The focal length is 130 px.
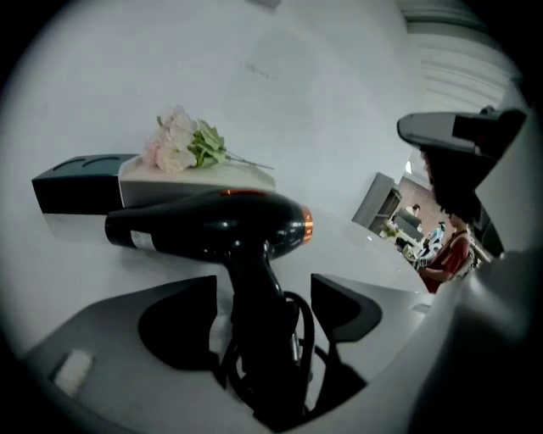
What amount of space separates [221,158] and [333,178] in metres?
0.513

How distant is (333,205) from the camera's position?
680 mm

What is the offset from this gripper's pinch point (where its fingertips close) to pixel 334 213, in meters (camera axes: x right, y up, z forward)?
(0.378, 0.067, 0.627)

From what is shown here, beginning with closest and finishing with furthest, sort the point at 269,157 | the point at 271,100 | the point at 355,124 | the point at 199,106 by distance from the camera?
1. the point at 199,106
2. the point at 271,100
3. the point at 269,157
4. the point at 355,124

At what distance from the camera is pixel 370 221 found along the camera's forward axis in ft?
2.582

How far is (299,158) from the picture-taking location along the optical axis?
16.38 inches

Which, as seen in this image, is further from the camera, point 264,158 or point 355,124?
point 355,124

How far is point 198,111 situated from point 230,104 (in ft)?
0.243

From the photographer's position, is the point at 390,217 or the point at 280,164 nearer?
the point at 280,164

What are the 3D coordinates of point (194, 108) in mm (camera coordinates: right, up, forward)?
(-170, 238, 207)

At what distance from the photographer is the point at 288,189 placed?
0.472 m

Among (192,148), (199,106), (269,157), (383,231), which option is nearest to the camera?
(192,148)

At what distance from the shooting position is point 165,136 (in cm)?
12.9

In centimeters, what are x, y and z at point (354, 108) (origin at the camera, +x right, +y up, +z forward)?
(33.8, 43.7, 37.8)

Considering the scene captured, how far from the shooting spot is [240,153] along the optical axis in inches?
12.57

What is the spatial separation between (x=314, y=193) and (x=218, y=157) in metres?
0.446

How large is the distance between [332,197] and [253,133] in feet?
1.669

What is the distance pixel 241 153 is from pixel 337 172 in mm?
451

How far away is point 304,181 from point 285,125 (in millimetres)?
221

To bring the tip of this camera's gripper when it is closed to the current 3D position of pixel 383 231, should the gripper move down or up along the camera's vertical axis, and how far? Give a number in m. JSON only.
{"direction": "down", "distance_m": 0.102}

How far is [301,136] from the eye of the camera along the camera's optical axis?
1.205 ft

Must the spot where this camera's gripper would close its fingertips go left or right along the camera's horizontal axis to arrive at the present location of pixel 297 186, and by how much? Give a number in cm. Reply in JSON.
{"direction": "right", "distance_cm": 9.2}

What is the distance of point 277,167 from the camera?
15.61 inches

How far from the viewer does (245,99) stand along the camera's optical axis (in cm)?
24.4

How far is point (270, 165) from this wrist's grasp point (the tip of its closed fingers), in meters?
0.342

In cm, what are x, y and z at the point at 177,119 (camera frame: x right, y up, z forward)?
(-13.2, 13.5, 13.1)

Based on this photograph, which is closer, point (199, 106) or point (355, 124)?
point (199, 106)
